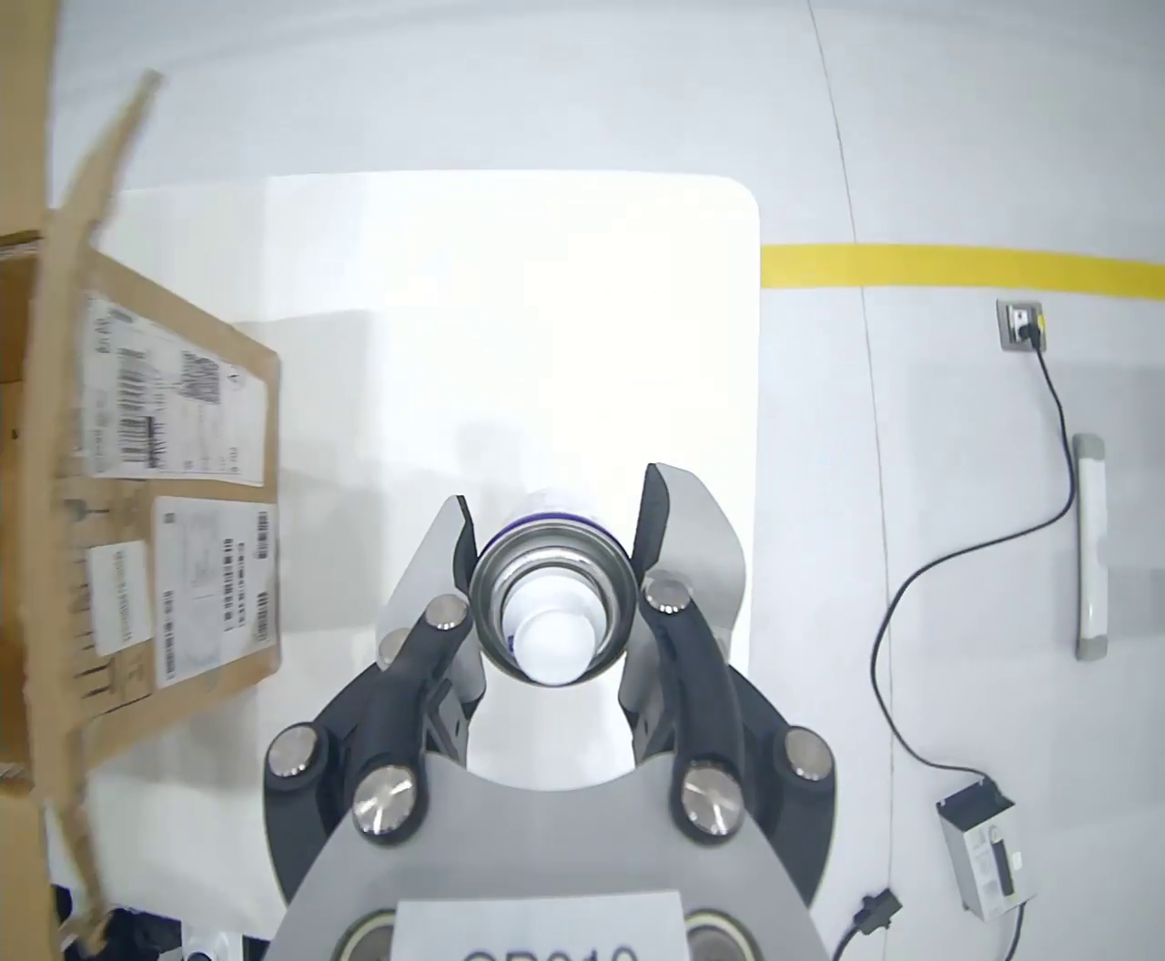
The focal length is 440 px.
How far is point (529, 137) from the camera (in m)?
0.938
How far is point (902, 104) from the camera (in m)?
0.919
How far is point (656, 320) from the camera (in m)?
0.311
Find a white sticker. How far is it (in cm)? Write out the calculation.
Location: (212, 549)
Edge pixels: (214, 501), (217, 667)
Apparent size = √((217 − 214)² + (667 − 501)²) = 166 px
Actual size ≈ 9.5 cm
Depth = focal length × actual size / apparent size = 440 × 9.5 / 166 = 25.2 cm
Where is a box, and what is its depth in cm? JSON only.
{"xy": [187, 385], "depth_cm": 22.7}
